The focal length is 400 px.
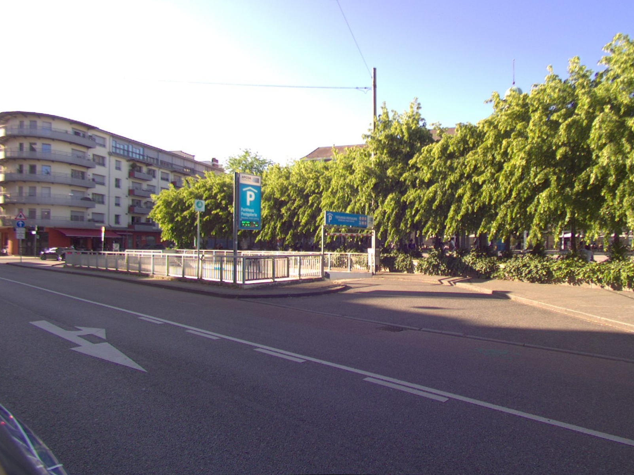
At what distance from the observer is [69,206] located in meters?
54.7

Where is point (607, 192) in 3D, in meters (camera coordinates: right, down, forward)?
(8.82, -1.34, 11.58)

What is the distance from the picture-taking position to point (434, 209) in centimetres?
1756

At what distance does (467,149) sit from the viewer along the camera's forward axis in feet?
54.8

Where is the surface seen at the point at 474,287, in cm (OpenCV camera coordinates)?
(544, 166, 1334)

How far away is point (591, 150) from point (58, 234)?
200 ft

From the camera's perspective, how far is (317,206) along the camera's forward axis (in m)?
26.3

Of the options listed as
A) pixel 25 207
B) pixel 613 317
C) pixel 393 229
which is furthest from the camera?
pixel 25 207

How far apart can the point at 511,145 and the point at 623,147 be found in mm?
3512

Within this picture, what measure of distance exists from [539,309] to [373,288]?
19.3 ft

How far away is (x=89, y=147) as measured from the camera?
5756cm

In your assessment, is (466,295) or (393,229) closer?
(466,295)

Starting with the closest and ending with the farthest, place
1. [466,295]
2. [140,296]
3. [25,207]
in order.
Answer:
[466,295] → [140,296] → [25,207]

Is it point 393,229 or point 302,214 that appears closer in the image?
point 393,229

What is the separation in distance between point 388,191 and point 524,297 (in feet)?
32.5

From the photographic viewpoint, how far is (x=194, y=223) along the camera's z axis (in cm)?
3472

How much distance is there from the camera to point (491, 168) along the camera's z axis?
49.4ft

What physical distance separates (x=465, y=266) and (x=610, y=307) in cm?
770

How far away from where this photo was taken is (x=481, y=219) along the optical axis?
1583cm

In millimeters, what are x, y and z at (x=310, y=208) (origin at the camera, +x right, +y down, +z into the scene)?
(-420, -1911, 26703)

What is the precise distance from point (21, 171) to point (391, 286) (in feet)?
190

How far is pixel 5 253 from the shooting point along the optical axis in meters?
55.3

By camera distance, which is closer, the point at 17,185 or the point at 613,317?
the point at 613,317
